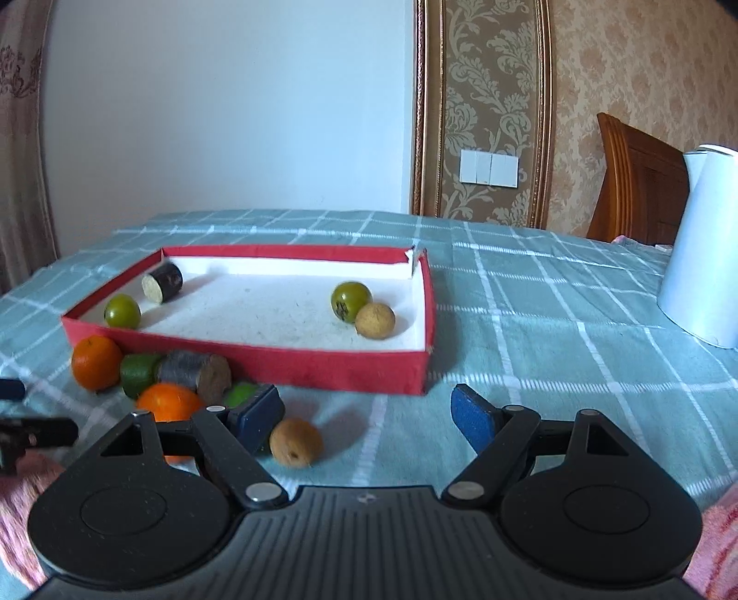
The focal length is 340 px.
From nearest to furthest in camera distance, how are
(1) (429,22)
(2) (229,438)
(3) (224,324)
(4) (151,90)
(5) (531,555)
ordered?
(5) (531,555) < (2) (229,438) < (3) (224,324) < (1) (429,22) < (4) (151,90)

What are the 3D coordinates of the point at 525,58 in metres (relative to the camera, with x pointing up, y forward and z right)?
(0.684, 0.691, 0.437)

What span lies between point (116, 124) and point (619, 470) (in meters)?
1.230

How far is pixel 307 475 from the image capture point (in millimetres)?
157

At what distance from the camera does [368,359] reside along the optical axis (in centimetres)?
19.9

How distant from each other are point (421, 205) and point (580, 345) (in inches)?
26.14

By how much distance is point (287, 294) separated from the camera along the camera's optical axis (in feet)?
1.092

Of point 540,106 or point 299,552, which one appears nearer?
point 299,552

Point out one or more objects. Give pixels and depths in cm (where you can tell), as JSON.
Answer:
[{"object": "white kettle", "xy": [701, 259]}, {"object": "brown fruit", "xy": [295, 442], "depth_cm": 15.4}]

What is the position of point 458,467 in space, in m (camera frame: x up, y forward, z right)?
(-0.084, 0.162, 0.048)

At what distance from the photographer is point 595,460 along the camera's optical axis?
2.27 inches

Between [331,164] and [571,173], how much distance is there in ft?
2.449

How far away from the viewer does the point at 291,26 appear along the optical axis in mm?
686

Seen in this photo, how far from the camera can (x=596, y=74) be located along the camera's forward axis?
0.741 metres

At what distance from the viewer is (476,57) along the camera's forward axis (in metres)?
0.689

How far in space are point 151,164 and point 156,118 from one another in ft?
0.465

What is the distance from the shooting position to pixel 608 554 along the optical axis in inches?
1.30

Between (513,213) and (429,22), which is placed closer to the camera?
(429,22)
